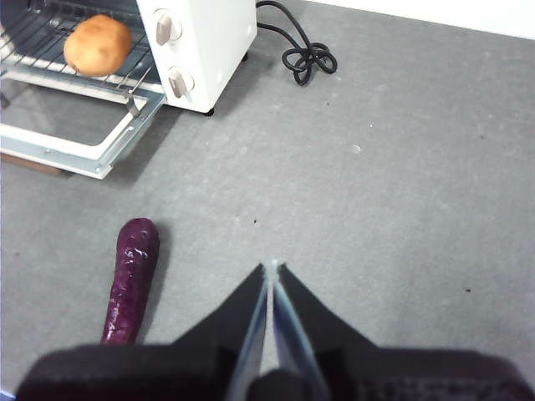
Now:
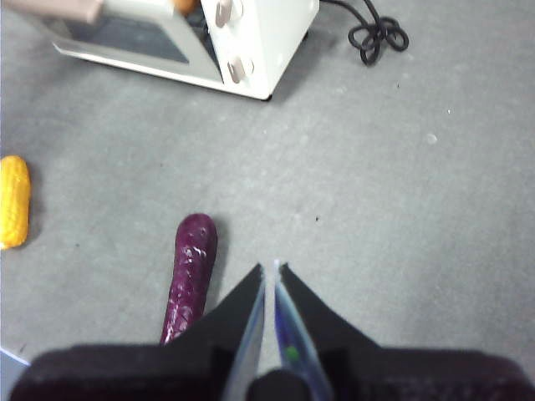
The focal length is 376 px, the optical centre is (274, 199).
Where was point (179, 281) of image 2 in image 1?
[120, 281]
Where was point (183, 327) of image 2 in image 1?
[124, 324]
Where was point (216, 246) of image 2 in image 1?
[158, 248]
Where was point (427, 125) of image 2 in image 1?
[352, 137]
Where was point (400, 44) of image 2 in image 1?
[330, 67]
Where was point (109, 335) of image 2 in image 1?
[50, 339]
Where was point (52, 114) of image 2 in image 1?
out of view
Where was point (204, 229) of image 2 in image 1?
[145, 232]
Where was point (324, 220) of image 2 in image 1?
[262, 223]
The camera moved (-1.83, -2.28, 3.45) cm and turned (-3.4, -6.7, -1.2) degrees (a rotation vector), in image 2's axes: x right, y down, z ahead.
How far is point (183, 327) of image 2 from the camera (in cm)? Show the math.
Match in image 1: (124, 324)
Lens distortion: small
With the camera's turn undone = (124, 324) rotated by (3.4, 6.7, 1.2) degrees = (173, 293)
Disparity in y = 293 - 327 = -34 px
Pixels from centre = 293 - 199 = 94 px
Depth = (focal length * move down - pixels from centre * move ahead) / disparity = (376 * (-2.28) - 94 * 3.45) / (-34) = (-857.28 - 324.3) / (-34) = -1181.58 / (-34) = 34.8 cm
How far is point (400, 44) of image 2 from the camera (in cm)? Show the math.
Match in image 1: (330, 67)
Lens distortion: small
With the camera's turn undone = (330, 67) rotated by (3.4, 6.7, 1.2) degrees = (381, 39)
Disparity in x = 381 - 400 = -19 px
Pixels from centre = 381 - 274 = 107 px
Depth = (focal length * move right - pixels from centre * move ahead) / disparity = (376 * (-1.83) - 107 * 3.45) / (-19) = (-688.08 - 369.15) / (-19) = -1057.23 / (-19) = 55.6 cm
